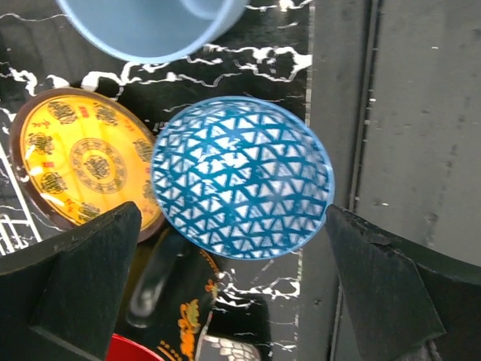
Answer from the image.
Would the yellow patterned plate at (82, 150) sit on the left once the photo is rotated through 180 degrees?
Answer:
No.
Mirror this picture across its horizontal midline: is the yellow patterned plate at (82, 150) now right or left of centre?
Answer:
Left.
